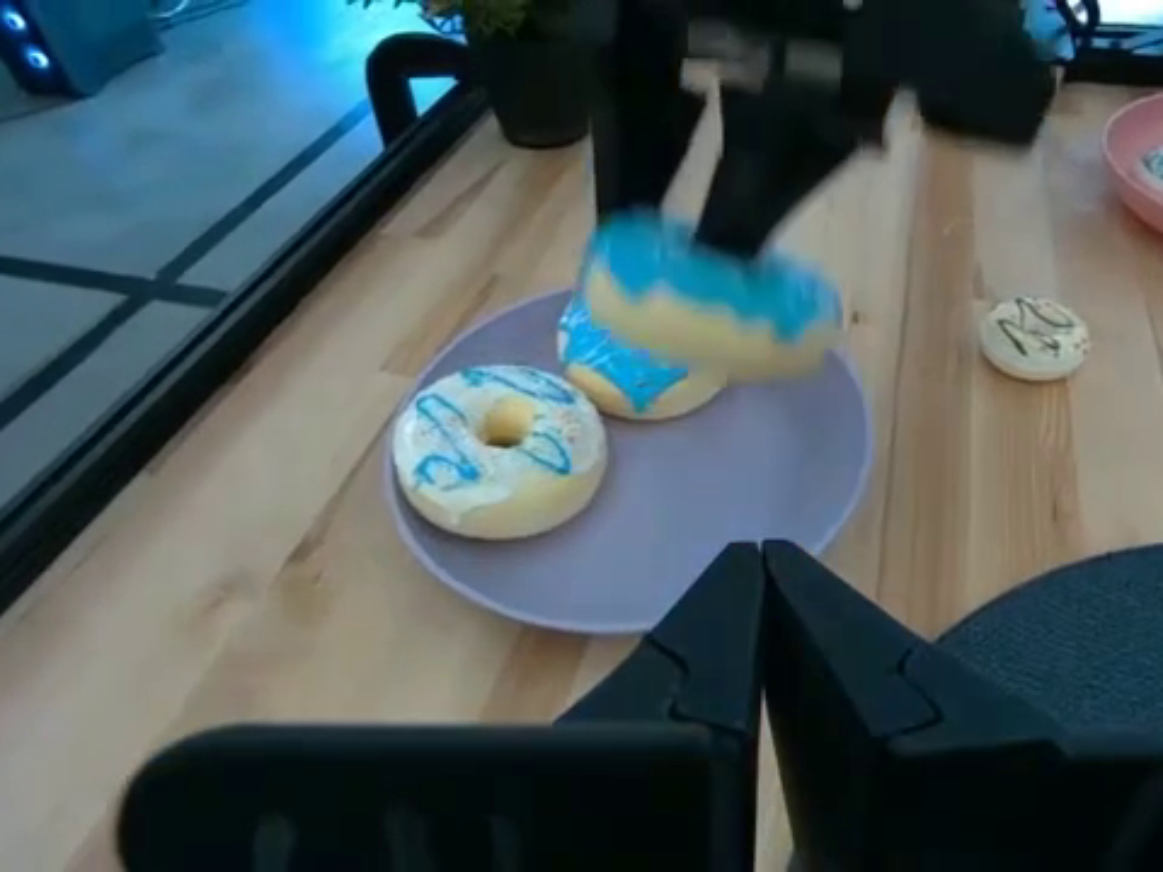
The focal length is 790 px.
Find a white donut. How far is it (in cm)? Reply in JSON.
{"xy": [1035, 340], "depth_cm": 36.3}
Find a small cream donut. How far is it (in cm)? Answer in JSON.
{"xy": [497, 437], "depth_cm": 31.3}
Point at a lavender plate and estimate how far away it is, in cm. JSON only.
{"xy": [745, 471], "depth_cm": 32.9}
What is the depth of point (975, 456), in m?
0.338
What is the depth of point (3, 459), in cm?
153.6
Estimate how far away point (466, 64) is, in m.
0.576
